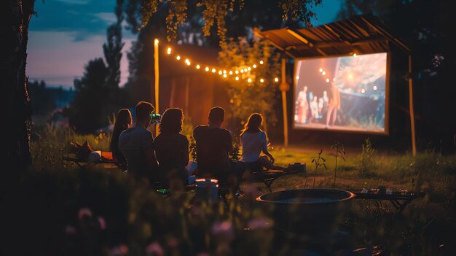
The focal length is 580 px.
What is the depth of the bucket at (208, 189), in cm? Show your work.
Endpoints: (195, 189), (218, 189)
Physical size ≈ 21.5 cm
Size in the image = 218 - 195 = 23 px
Distance from the camera = focal length · physical size / size in the image = 580 · 21.5 / 23 = 542.2 cm
